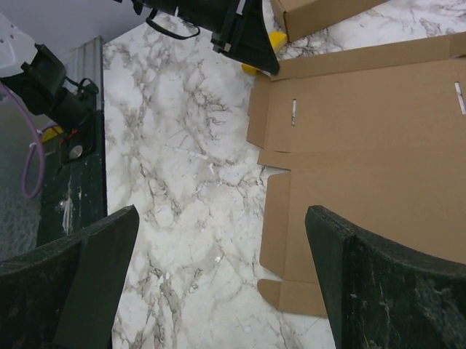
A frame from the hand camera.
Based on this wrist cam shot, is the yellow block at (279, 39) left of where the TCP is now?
no

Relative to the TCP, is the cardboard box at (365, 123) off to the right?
yes

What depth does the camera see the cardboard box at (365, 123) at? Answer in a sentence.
The picture puts the cardboard box at (365, 123) at a depth of 14 inches.

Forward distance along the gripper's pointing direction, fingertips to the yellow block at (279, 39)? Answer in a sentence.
The axial distance from the jaws to the yellow block at (279, 39) is 15 inches.

